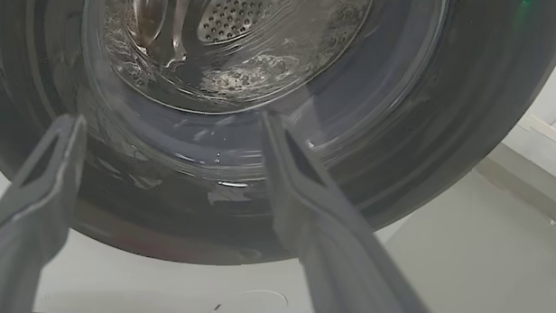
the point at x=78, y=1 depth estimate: 0.310 metres
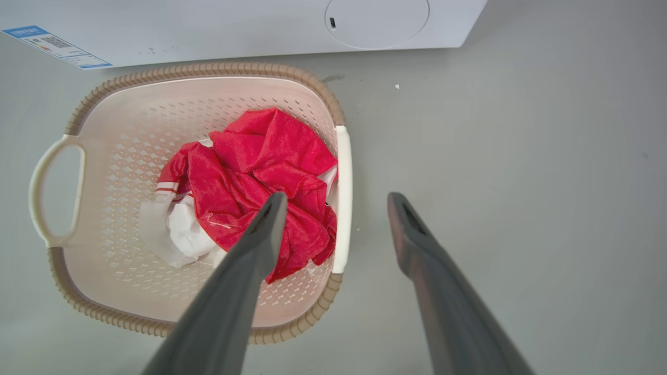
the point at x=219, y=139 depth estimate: 0.328 metres
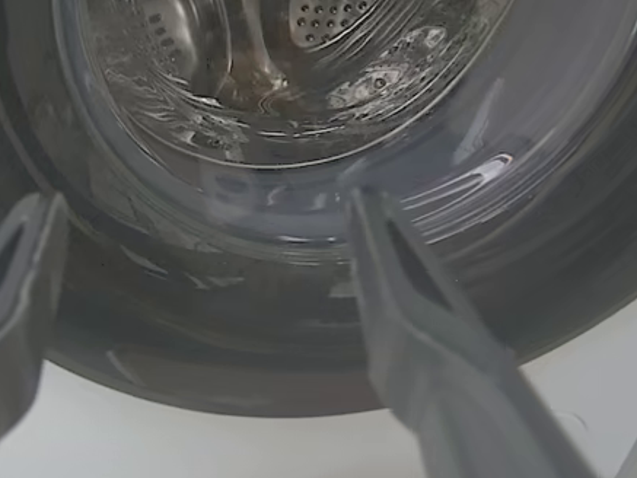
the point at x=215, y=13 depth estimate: 0.391 metres
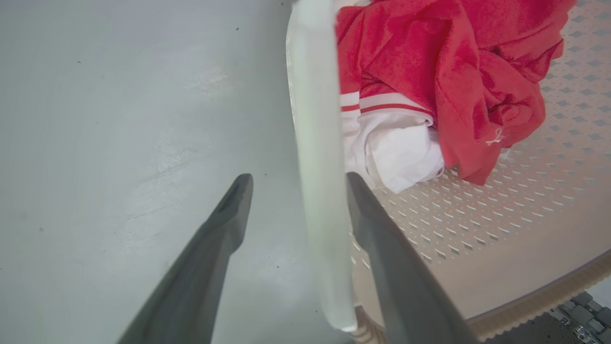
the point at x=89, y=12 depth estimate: 0.184 metres
